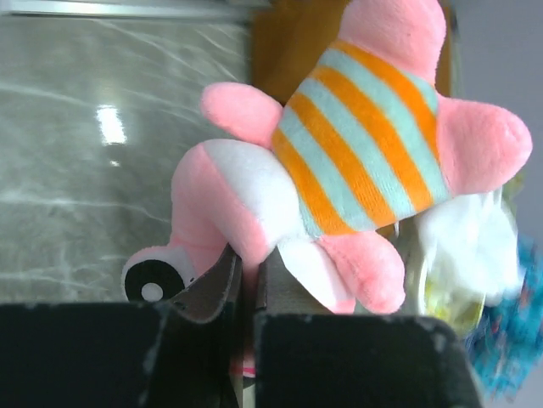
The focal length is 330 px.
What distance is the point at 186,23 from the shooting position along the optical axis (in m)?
0.30

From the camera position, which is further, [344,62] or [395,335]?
[344,62]

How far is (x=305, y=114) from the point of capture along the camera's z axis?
136 millimetres

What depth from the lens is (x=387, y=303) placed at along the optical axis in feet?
0.47

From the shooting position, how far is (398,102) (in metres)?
0.12

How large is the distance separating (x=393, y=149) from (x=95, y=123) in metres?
0.24

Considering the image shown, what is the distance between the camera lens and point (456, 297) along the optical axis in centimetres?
42.9

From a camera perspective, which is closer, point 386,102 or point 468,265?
point 386,102

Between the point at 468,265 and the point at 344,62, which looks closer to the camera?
the point at 344,62

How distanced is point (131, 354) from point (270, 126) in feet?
0.40

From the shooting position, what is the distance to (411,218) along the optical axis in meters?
0.46

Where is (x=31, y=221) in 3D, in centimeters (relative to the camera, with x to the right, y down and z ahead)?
(-17.9, 1.1, 24.6)

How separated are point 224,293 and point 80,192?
0.23 metres

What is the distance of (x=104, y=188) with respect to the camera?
27.2 cm

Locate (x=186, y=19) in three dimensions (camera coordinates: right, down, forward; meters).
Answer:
(-0.077, -0.170, 0.300)

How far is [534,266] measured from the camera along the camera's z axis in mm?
534
